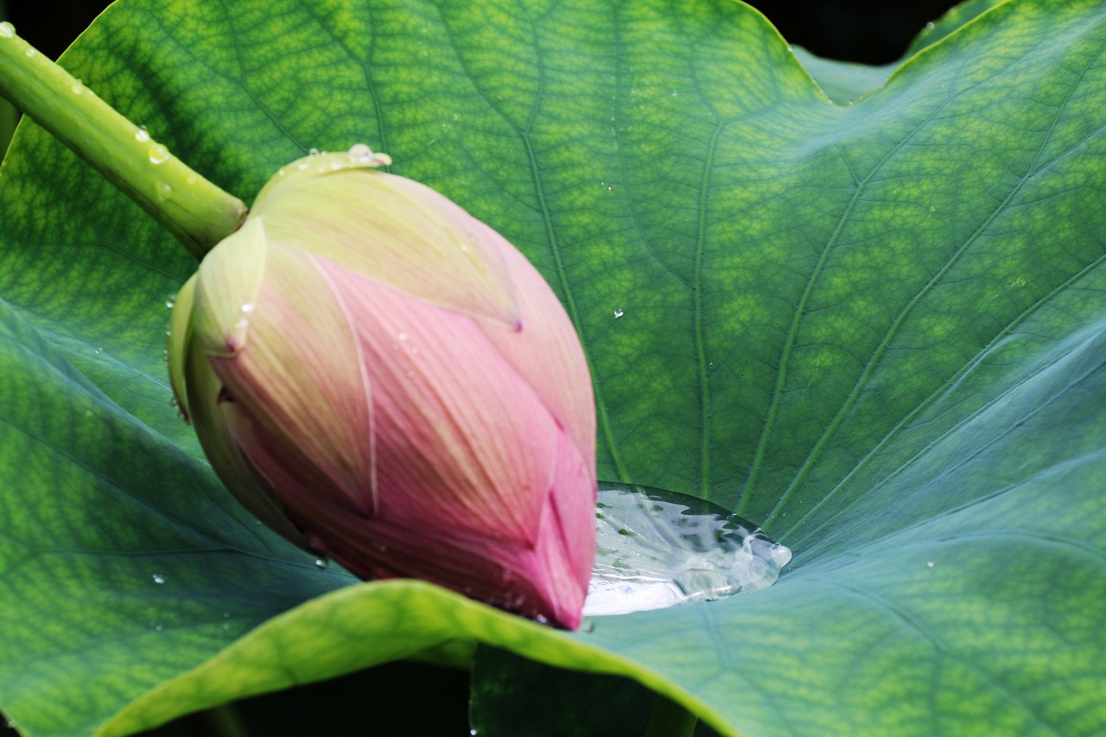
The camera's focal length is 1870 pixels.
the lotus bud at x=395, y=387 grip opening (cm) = 7.7
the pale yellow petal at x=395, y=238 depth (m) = 0.396
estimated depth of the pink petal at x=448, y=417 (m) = 0.382
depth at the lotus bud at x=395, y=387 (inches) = 15.0
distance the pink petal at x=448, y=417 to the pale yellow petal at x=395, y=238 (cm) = 4.2
